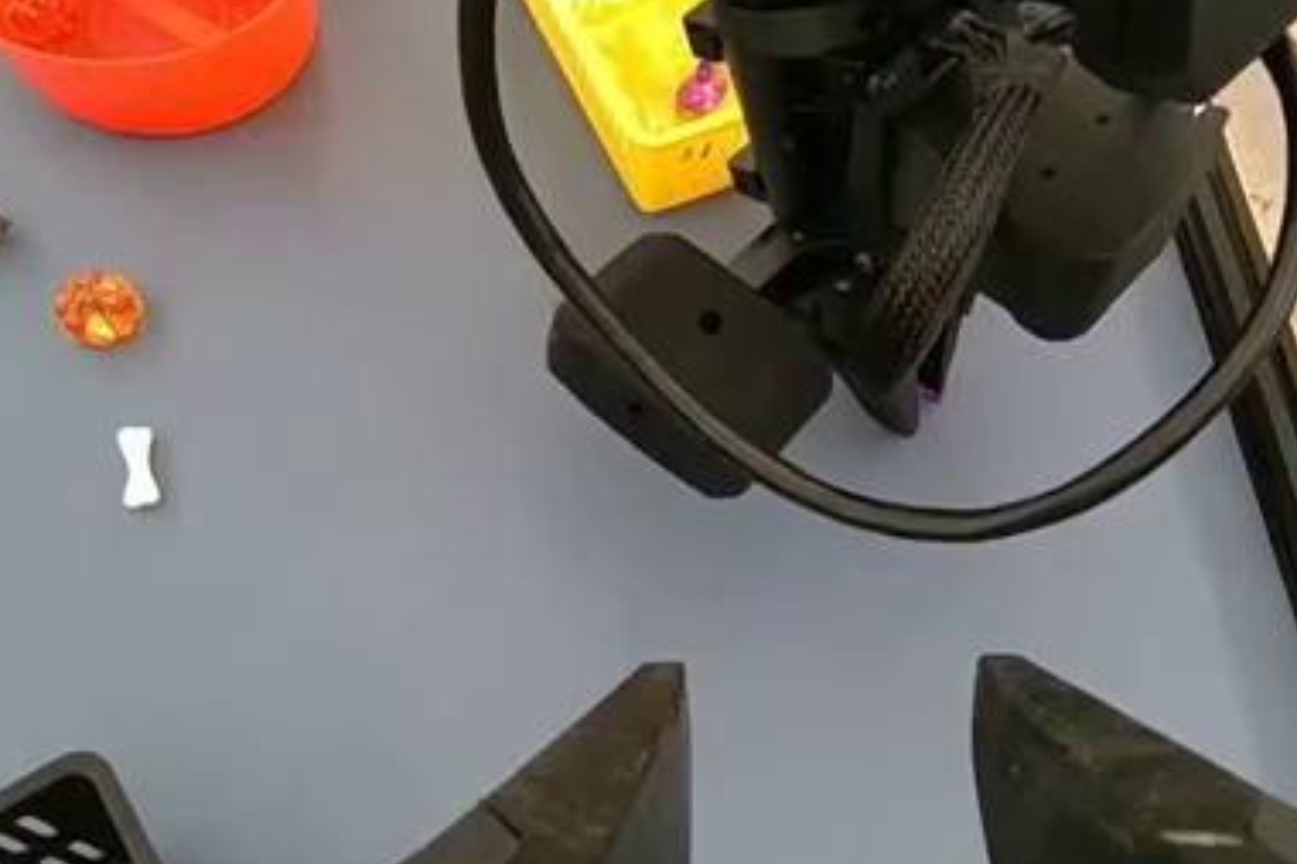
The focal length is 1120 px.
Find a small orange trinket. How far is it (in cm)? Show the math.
Pixel: (97, 298)
Edge pixels: (56, 309), (145, 309)
Size in the image = 145 - 56 = 89 px
Actual size: about 2.5 cm
Depth = focal length * actual size / size in the image = 1120 * 2.5 / 89 = 31.5 cm
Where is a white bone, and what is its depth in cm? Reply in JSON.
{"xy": [134, 438], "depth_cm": 32.8}
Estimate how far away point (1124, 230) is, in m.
0.239
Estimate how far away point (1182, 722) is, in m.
0.342
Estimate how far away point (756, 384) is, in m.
0.261
